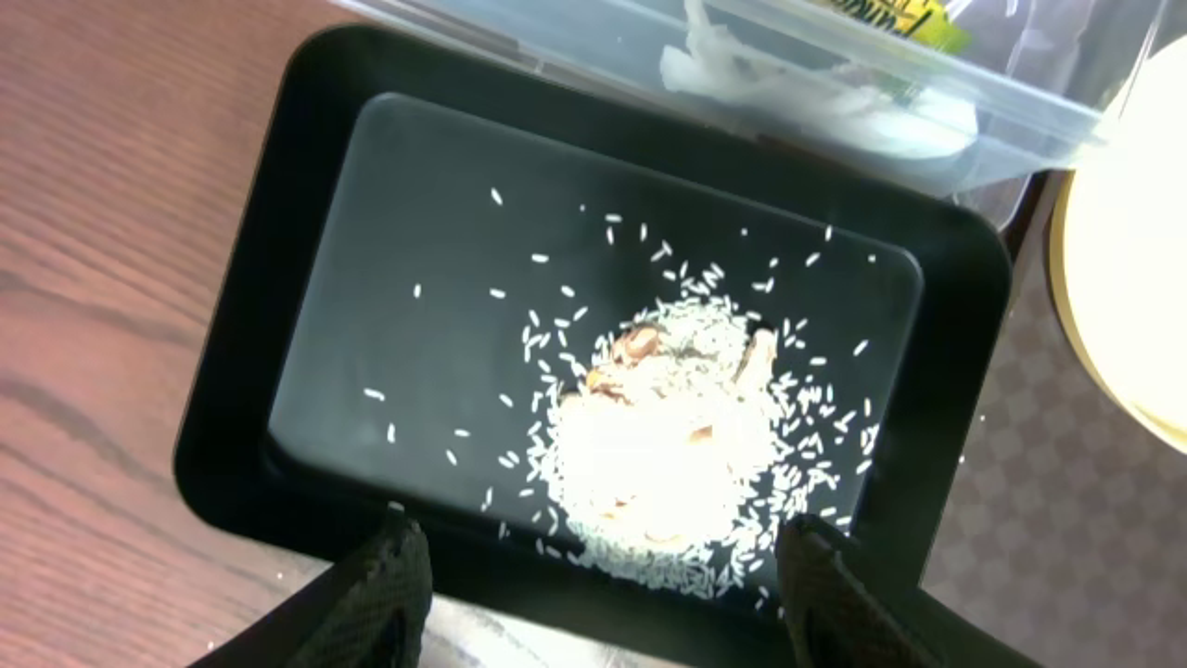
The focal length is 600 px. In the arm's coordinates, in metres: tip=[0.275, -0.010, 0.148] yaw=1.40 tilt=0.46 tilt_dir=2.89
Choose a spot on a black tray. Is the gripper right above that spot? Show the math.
Black tray: at (243, 373)
Spot straight below the gripper: (579, 419)
Error right in the picture ≈ -0.130 m
Error up in the picture ≈ 0.017 m
Picture right, in the arm's axes = (cos(yaw), sin(yaw)) = (cos(1.40), sin(1.40)) = (0.170, 0.985)
Picture up, in the arm's axes = (-sin(yaw), cos(yaw)) = (-0.985, 0.170)
Move = error right × picture right + error up × picture up = -0.130 × (0.170, 0.985) + 0.017 × (-0.985, 0.170) = (-0.039, -0.125) m
New position = tip + move = (0.275, -0.010) + (-0.039, -0.125) = (0.236, -0.135) m
Length of the move = √((-0.039)² + (-0.125)²) = 0.131 m
Lined up (within 0.02 m)? 0.131 ≥ 0.02, so no
